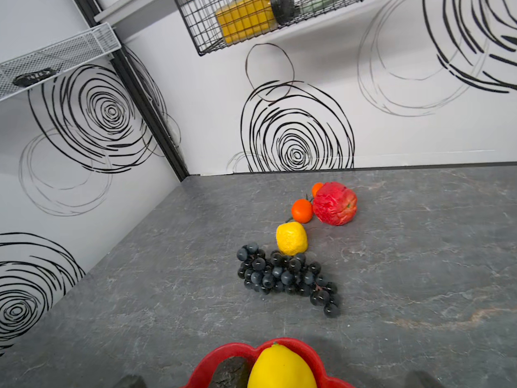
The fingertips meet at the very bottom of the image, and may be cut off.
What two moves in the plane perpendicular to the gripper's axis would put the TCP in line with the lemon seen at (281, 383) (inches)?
right by 0.2 in, down by 5.8 in
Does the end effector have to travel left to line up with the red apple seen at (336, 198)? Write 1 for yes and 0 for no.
0
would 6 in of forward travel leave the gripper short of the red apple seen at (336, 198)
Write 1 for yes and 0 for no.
1
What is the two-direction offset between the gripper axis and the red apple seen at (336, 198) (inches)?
right by 3.9 in, down by 2.9 in
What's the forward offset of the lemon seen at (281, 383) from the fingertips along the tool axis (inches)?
4.3 in
